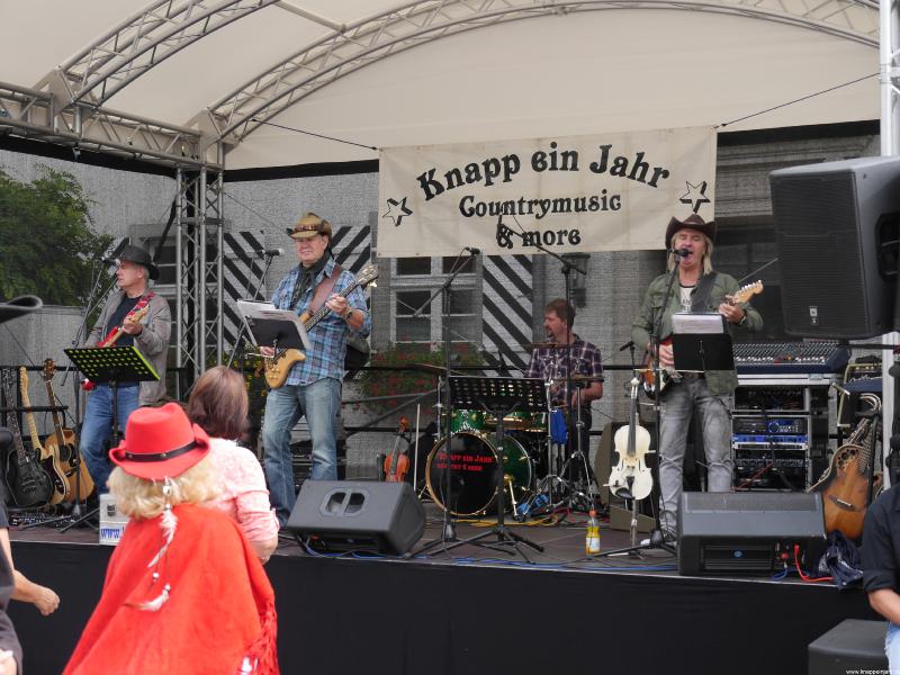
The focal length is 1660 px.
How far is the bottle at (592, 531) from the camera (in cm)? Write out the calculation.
Edges: (592, 507), (592, 555)
True size ≈ 24.7 cm
Size in the image = 555 − 507 = 48 px
Distance = focal length × true size ÷ size in the image = 1660 × 24.7 ÷ 48 = 854.2 cm
